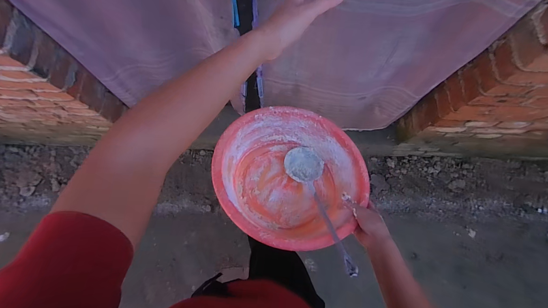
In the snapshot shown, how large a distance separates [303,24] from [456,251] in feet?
5.237

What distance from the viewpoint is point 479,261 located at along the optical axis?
1.379 m

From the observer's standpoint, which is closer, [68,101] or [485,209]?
[68,101]

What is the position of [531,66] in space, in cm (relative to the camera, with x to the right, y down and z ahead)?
(65.5, -22.3, 63.3)

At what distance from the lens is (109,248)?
0.208m

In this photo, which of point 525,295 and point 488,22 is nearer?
point 488,22

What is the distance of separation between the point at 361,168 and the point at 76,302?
0.564 meters

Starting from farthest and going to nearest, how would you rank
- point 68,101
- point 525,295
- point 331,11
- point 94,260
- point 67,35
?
1. point 525,295
2. point 68,101
3. point 67,35
4. point 331,11
5. point 94,260

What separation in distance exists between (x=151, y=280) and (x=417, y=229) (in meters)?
1.490

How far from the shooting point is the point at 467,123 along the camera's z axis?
984 millimetres

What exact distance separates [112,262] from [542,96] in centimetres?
115.6

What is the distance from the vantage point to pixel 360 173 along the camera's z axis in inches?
24.00

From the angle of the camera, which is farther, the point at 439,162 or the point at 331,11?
the point at 439,162

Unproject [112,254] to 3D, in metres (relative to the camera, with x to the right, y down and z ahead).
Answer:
(-0.136, 0.084, 0.209)

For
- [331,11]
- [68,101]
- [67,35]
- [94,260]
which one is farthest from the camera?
[68,101]

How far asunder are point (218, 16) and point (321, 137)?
444 mm

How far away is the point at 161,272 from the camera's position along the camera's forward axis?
1.343 m

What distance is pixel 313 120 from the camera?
0.681m

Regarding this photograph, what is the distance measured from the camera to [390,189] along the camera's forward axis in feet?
4.758

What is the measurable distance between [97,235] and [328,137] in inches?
22.96

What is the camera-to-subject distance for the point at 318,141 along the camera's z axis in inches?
28.02

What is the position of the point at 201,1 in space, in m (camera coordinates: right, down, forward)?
(-0.192, -0.406, 0.661)

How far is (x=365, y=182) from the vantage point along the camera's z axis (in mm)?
595
